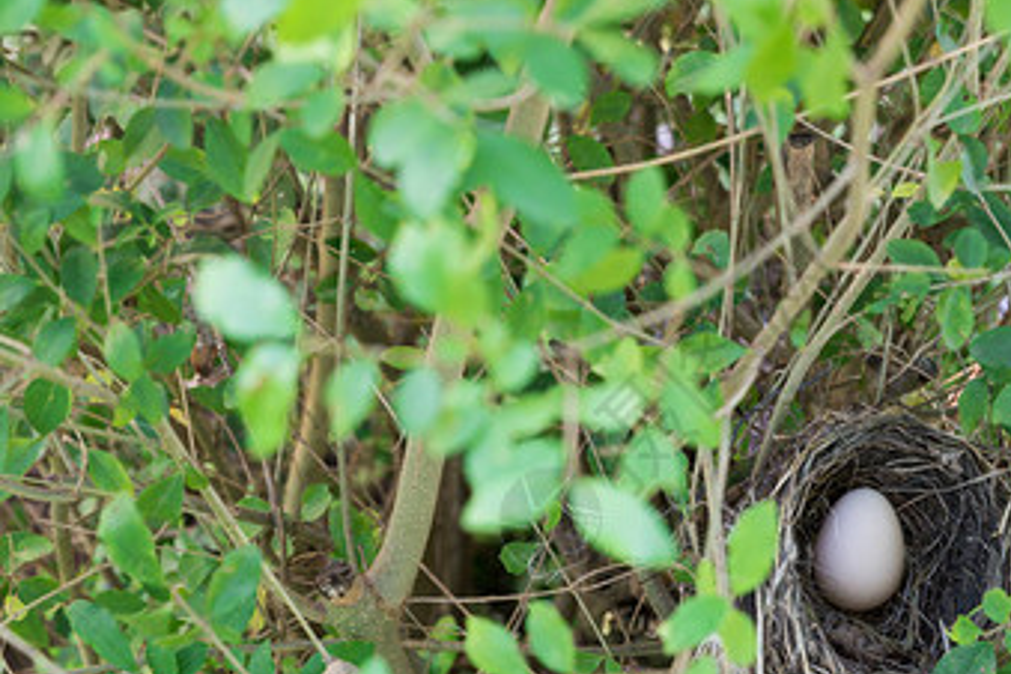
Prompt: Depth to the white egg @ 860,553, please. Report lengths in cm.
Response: Approximately 52.6 centimetres.

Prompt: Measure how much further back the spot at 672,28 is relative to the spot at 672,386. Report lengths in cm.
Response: Approximately 24.5 centimetres.

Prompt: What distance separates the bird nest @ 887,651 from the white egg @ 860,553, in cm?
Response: Approximately 2.5 centimetres.

